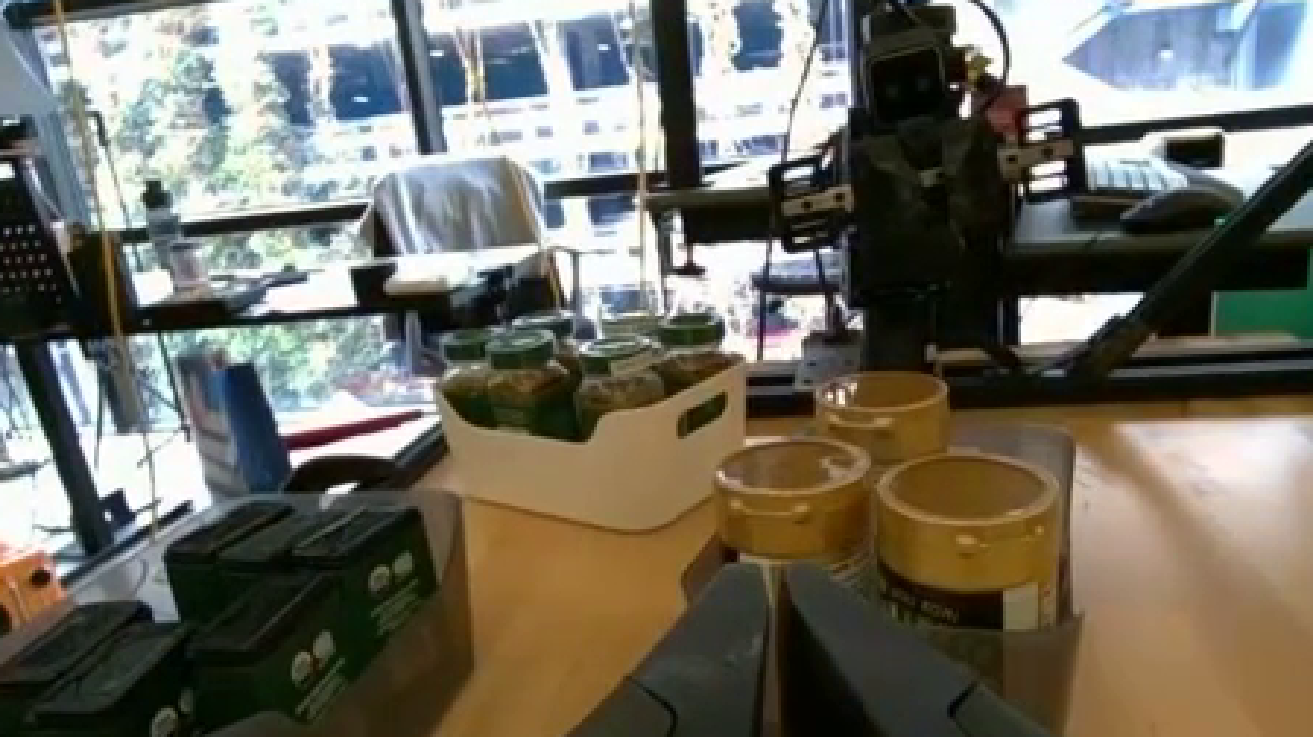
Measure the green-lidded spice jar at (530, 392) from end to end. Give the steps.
Actual span ≈ 6.4 cm
Edge pixels: (522, 335), (536, 433)
Apparent span = √((536 − 522)² + (433 − 335)²) = 99 px
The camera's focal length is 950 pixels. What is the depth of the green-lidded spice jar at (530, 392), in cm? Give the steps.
Depth = focal length × actual span / apparent span = 950 × 6.4 / 99 = 61.4 cm
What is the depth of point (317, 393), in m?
3.31
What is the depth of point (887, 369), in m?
0.74
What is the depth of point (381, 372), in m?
3.31
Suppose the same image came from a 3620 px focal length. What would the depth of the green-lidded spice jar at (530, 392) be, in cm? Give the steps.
Depth = focal length × actual span / apparent span = 3620 × 6.4 / 99 = 234.0 cm
